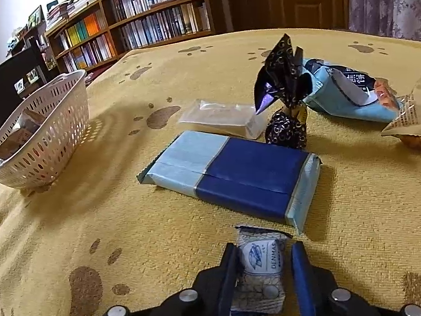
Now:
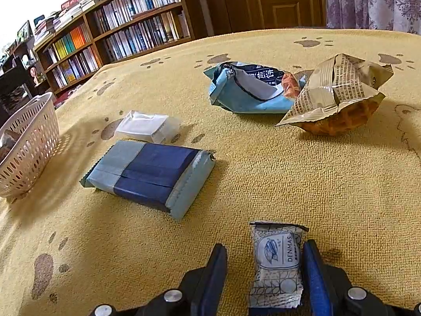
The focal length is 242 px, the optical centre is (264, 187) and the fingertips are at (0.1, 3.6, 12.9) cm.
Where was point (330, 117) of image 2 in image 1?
out of view
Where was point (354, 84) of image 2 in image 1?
out of view
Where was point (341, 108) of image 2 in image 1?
out of view
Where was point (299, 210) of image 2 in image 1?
[416, 222]
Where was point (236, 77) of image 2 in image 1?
[334, 78]
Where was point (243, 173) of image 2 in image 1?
[355, 182]
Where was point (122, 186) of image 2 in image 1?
[210, 187]
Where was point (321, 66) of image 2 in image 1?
out of view
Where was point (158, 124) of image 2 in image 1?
[247, 115]
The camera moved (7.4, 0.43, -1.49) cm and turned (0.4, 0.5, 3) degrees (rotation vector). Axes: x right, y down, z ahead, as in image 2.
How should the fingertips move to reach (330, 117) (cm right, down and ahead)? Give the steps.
Same point in image 1: out of view, so can't triangulate
Depth by eye ≈ 15.4 cm
Right of the camera ≈ 4.4 cm
Down from the camera ≈ -4.7 cm
Offset = (right, down, depth) − fingertips = (4.4, -4.7, 15.4) − (0.1, 3.6, 12.9) = (4.3, -8.3, 2.5) cm
Between the fingers? no
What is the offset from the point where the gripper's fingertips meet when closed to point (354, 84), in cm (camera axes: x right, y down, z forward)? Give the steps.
Same point in image 1: out of view, so can't triangulate
Depth by eye ≈ 13.8 cm
Right of the camera ≈ 5.8 cm
Down from the camera ≈ -6.7 cm
Offset = (right, down, depth) − fingertips = (5.8, -6.7, 13.8) − (0.1, 3.6, 12.9) = (5.7, -10.3, 0.9) cm
Between the fingers? no
